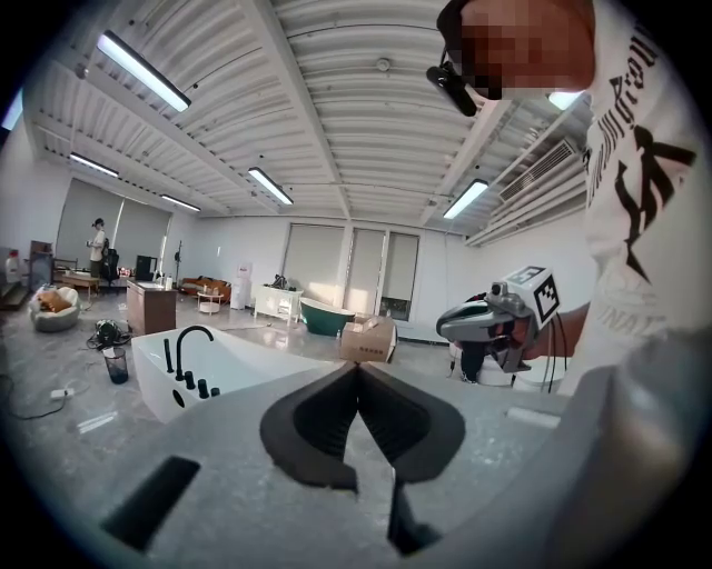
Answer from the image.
Measured in 3D, the distance from the bathtub at (x=246, y=363) to point (x=251, y=239) is 428cm.
From the viewpoint of this photo, point (x=277, y=295) is 364cm away.
Given point (x=312, y=211) and the bathtub at (x=246, y=363), the farther one from the lens is point (x=312, y=211).
Between point (x=251, y=239) and point (x=290, y=341), the one more in the foreground is point (x=290, y=341).
Point (x=456, y=289) lies at roughly 378cm from the camera.
